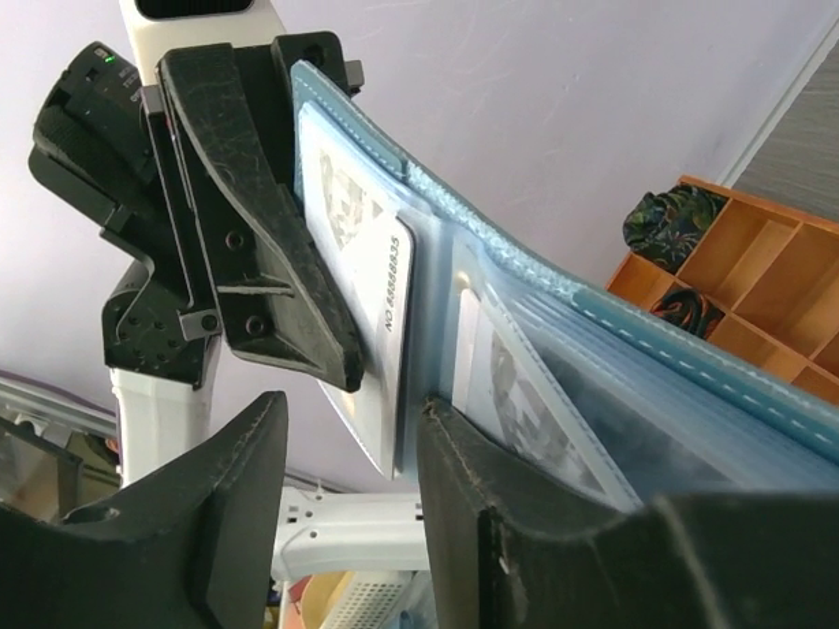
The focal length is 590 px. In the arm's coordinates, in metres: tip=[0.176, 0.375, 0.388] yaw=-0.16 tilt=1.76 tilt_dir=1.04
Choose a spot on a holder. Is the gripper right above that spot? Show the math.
Holder: pixel (718, 412)
Spot straight below the gripper: (370, 416)
Error right in the image ≈ 0.056 m
Error up in the image ≈ -0.052 m
Image right, in the arm's axes = (cos(yaw), sin(yaw)) = (cos(-0.16), sin(-0.16)) = (0.987, -0.159)
Image up, in the arm's axes = (-sin(yaw), cos(yaw)) = (0.159, 0.987)
Move = error right × image right + error up × image up = 0.056 × (0.987, -0.159) + (-0.052) × (0.159, 0.987) = (0.047, -0.060) m
New position = tip + move = (0.176, 0.375) + (0.047, -0.060) = (0.223, 0.315) m
Distance to move = √(0.047² + (-0.060)²) = 0.076 m
Lined up (within 0.02 m)? 0.076 ≥ 0.02, so no
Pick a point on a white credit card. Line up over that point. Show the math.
White credit card: pixel (373, 293)
Spot straight below the gripper: (370, 416)
Error right in the image ≈ 0.030 m
Error up in the image ≈ 0.000 m
Image right, in the arm's axes = (cos(yaw), sin(yaw)) = (cos(-0.16), sin(-0.16)) = (0.987, -0.159)
Image up, in the arm's axes = (-sin(yaw), cos(yaw)) = (0.159, 0.987)
Move = error right × image right + error up × image up = 0.030 × (0.987, -0.159) + 0.000 × (0.159, 0.987) = (0.030, -0.005) m
New position = tip + move = (0.176, 0.375) + (0.030, -0.005) = (0.206, 0.370) m
Distance to move = √(0.030² + (-0.005)²) = 0.030 m
Lined up already (within 0.02 m)? 0.030 ≥ 0.02, so no
